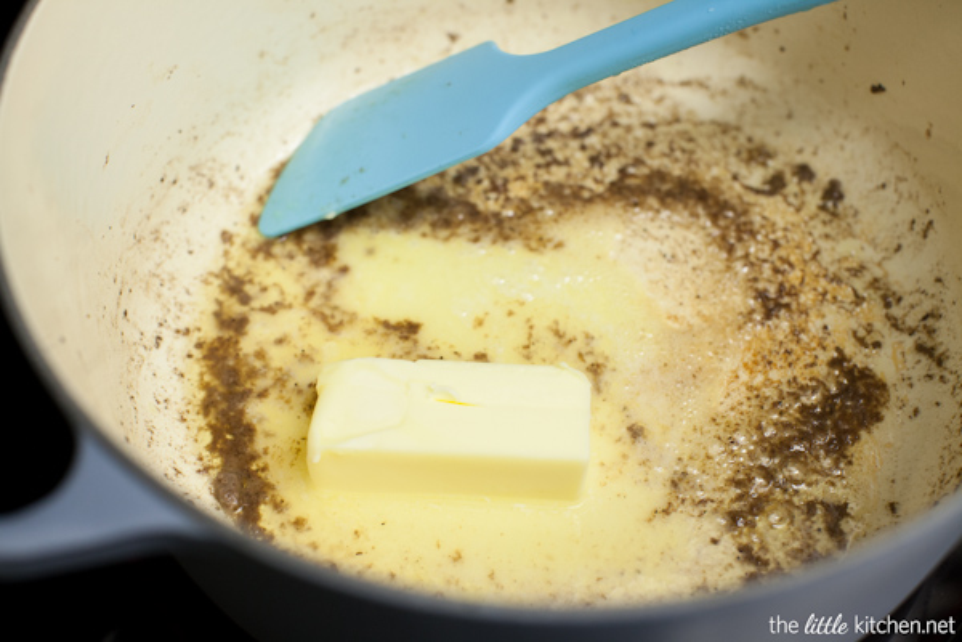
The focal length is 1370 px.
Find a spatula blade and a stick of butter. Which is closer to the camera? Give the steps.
Spatula blade: at (396, 138), depth ~ 55.6 cm
Stick of butter: at (449, 429), depth ~ 46.9 cm
Comparison: 46.9 < 55.6
Closer: stick of butter
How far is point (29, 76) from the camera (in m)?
0.464
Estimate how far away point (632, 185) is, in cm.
58.1
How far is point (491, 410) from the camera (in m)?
0.473
